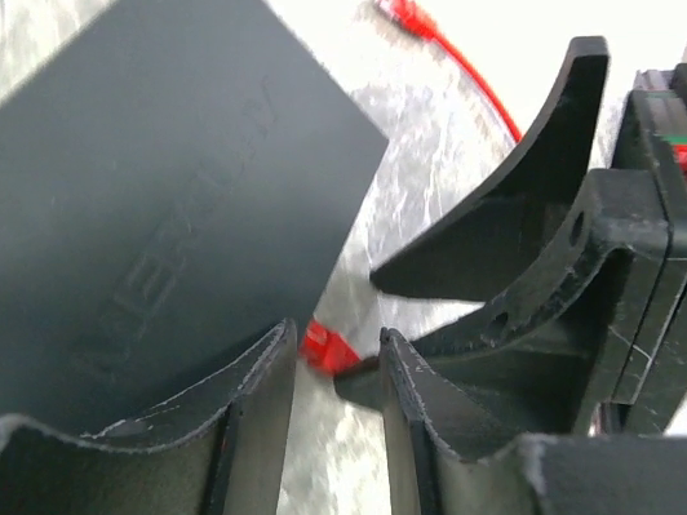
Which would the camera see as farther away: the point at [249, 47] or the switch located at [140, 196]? the point at [249, 47]
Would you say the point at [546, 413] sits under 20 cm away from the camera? yes
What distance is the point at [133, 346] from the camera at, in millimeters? 125 mm
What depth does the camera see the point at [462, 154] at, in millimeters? 295 mm
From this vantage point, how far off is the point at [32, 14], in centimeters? 15.1 cm
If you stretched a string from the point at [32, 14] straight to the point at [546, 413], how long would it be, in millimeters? 189 mm
